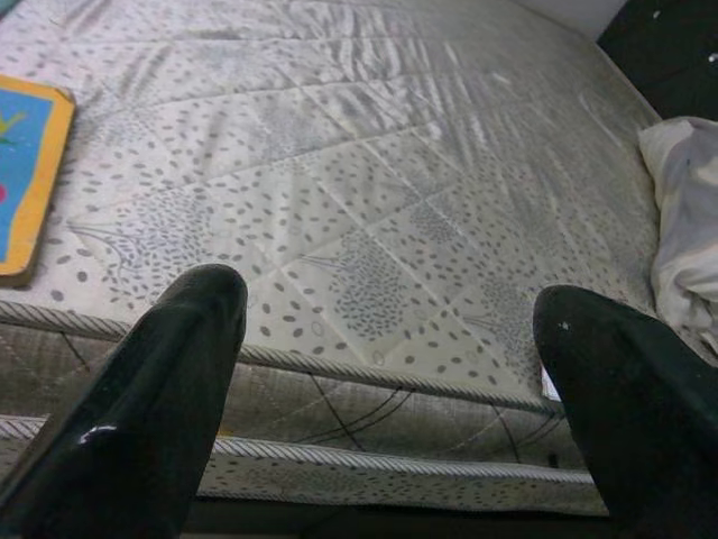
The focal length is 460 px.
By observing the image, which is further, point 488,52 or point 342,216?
point 488,52

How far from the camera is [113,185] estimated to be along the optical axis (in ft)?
1.05

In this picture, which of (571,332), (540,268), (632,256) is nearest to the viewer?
(571,332)

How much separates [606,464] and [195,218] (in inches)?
12.29

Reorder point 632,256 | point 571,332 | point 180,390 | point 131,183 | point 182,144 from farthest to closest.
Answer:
point 632,256, point 182,144, point 131,183, point 571,332, point 180,390

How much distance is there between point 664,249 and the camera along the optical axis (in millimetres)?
560

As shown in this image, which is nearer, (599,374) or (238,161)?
(599,374)

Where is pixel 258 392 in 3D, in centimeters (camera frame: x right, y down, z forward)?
(-6.6, 7.6, 28.3)

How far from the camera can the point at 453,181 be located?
0.52m

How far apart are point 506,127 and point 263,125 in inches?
16.09

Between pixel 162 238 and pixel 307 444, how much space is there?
17.3 cm

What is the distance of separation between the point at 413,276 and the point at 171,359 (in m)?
0.33

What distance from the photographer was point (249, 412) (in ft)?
0.94

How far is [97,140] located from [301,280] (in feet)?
0.62

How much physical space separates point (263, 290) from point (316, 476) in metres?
0.15

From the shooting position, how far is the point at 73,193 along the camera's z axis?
0.30 m

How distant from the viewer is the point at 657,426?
0.210ft

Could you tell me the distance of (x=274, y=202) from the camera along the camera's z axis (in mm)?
375

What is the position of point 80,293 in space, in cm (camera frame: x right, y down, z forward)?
(-16.5, 1.3, 26.3)

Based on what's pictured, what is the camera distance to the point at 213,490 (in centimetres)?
35.7

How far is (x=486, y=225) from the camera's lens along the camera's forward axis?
1.600 feet

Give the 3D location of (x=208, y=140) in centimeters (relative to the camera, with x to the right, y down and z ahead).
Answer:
(-13.4, -11.2, 39.0)

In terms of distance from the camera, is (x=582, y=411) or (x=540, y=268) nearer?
(x=582, y=411)
